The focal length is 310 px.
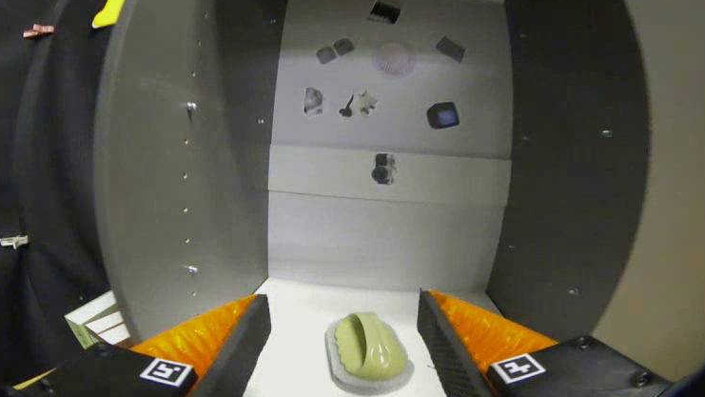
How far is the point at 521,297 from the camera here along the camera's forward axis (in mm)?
341

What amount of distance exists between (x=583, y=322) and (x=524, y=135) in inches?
11.01

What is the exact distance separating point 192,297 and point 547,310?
0.36 m

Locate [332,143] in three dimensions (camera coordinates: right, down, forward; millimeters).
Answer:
(-28, -90, 436)

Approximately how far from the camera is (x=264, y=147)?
420 mm

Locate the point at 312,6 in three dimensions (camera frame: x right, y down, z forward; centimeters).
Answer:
(-6.2, -34.1, 39.6)

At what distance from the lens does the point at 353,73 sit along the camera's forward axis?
0.41m

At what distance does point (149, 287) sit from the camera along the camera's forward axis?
19.1cm

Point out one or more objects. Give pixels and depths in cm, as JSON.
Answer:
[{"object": "white cabinet floor", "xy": [301, 373], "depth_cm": 26.2}]

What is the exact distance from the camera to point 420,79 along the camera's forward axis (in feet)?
1.34

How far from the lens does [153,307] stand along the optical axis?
0.19 metres

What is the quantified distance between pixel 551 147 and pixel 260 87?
0.37 metres

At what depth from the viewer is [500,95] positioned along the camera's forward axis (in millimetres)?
398

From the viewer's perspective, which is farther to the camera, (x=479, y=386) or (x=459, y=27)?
(x=459, y=27)

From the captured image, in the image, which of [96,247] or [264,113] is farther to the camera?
[96,247]

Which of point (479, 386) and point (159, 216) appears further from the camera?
point (159, 216)

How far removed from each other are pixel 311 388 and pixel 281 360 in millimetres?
55

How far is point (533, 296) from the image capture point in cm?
31.3
